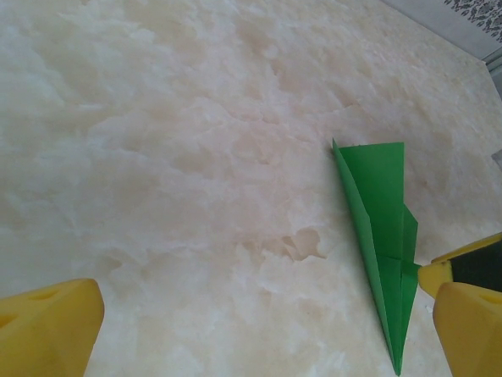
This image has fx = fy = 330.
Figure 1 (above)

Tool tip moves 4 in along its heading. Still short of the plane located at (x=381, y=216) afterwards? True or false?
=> true
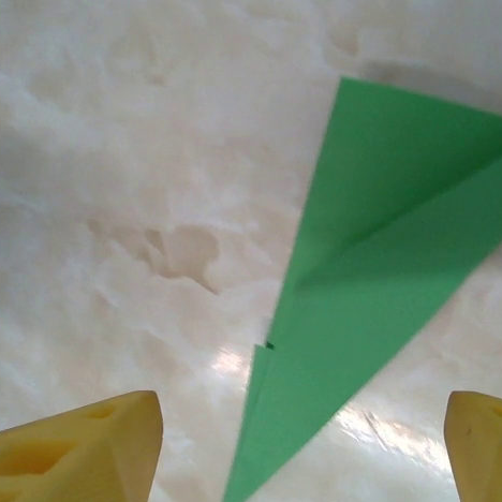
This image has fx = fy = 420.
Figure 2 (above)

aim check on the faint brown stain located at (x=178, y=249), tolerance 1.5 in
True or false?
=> false
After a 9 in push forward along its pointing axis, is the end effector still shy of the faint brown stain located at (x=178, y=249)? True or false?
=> false
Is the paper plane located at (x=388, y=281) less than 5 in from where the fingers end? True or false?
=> true
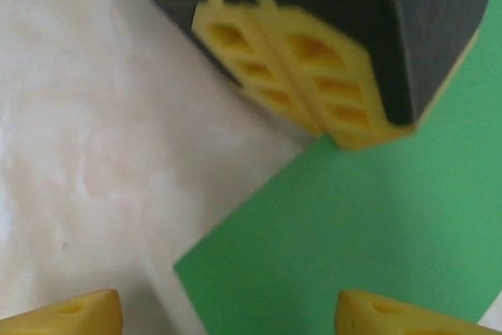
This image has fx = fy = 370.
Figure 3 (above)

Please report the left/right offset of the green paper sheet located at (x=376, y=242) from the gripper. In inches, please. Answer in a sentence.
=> The lateral offset of the green paper sheet located at (x=376, y=242) from the gripper fingertips is 1.9 in to the right.
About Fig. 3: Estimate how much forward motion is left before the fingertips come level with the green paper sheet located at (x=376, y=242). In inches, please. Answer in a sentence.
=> Projected onto the approach axis, the distance from the fingertips to the green paper sheet located at (x=376, y=242) comes to 1.2 in.
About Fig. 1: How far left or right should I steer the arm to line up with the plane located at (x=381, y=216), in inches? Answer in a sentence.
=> Taken left-right from the claw, the plane located at (x=381, y=216) is located 4.0 in to the right.
